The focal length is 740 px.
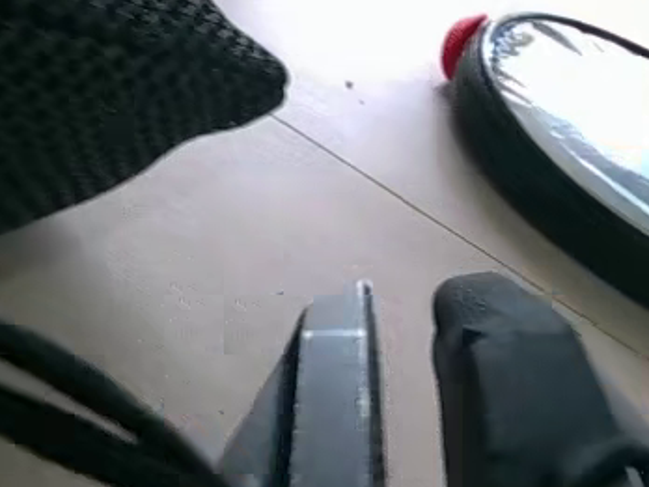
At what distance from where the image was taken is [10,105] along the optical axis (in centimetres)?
10.0

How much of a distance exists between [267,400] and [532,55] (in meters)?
0.233

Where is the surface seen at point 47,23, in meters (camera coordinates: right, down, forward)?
(-0.035, -0.028, 0.095)

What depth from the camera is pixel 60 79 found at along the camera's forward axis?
0.103 meters

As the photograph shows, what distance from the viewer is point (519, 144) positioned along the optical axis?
22.3 centimetres

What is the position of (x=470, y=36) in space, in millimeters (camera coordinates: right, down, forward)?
(54, -76, 272)

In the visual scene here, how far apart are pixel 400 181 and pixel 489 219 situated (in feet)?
0.096

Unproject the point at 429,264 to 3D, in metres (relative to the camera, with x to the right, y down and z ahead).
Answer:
(0.026, 0.005, 0.183)

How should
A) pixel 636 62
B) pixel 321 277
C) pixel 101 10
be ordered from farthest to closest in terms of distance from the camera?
1. pixel 636 62
2. pixel 321 277
3. pixel 101 10

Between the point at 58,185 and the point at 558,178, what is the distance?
0.146 m

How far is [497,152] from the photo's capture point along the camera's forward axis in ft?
0.748

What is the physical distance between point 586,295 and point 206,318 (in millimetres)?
117

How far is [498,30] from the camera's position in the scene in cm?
27.3

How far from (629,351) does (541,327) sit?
137mm

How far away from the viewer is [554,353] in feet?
0.221

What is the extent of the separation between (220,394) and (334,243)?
0.057m

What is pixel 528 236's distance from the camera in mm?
216

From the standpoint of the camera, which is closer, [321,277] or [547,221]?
[321,277]

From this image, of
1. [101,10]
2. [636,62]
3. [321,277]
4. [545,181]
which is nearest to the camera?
[101,10]

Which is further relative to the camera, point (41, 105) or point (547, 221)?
point (547, 221)

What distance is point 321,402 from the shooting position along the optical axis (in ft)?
0.218

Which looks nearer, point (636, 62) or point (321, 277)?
point (321, 277)

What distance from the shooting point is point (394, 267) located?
6.94 inches
